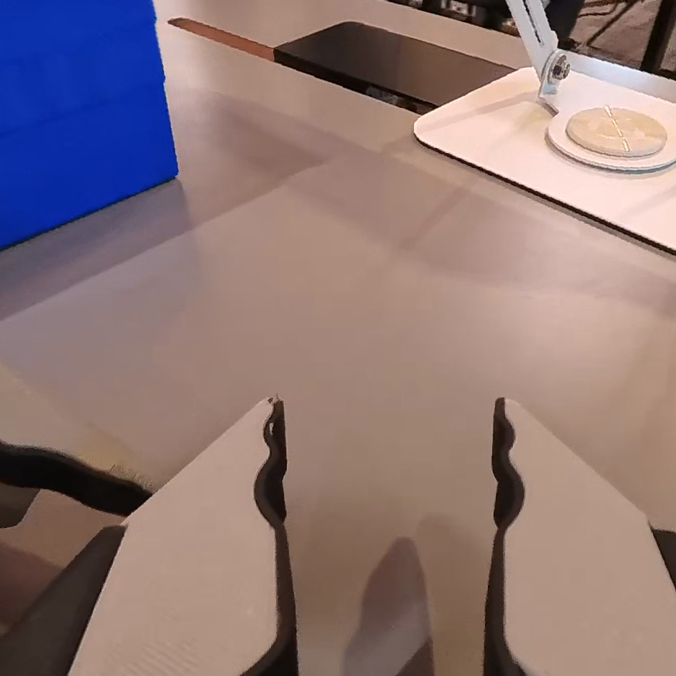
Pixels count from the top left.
The image puts pixel column 385, row 63 at a depth of 51.6 centimetres.
The distance between the lens and pixel column 134, row 428 is 23.4 centimetres.
Measured from the camera, pixel column 246, row 350 is 26.5 centimetres away.
Comparing pixel column 69, row 549 and pixel column 526, row 502, the more distant object is pixel column 69, row 549.
